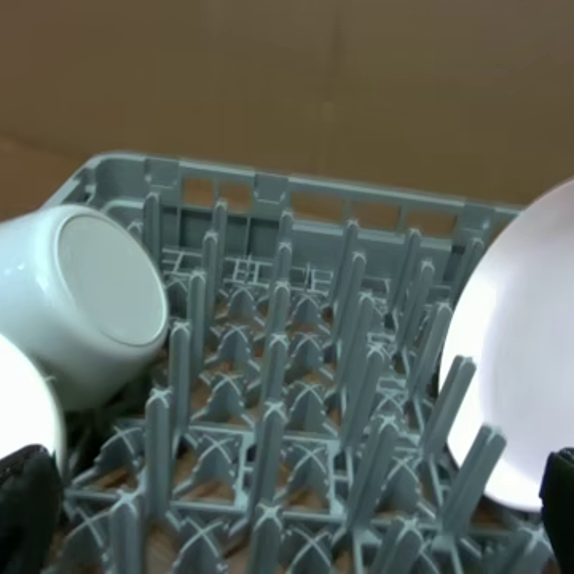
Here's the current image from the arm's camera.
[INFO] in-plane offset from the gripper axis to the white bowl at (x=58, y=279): left: 12 centimetres / down: 3 centimetres
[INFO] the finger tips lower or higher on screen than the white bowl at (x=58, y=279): lower
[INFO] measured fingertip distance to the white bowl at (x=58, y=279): 19 centimetres
